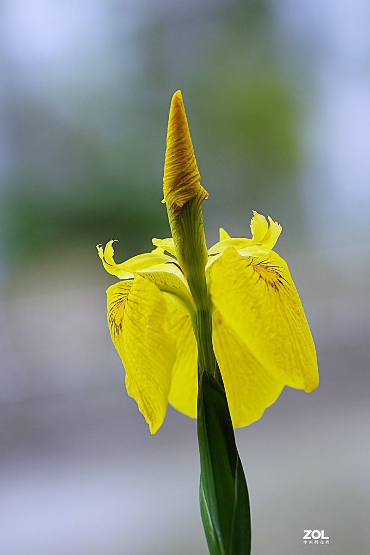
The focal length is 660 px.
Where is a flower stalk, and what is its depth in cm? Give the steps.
Position in the image: (210, 380)
Edges: (174, 97), (230, 554)
Span in the image = sqrt((230 - 174)^2 + (554 - 97)^2) = 460 px
True span: about 17.0 cm
Depth = focal length * true span / span in the image = 660 * 17.0 / 460 = 24.4 cm
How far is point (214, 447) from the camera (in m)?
0.241
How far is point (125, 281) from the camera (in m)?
0.276
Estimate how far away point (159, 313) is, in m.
0.255
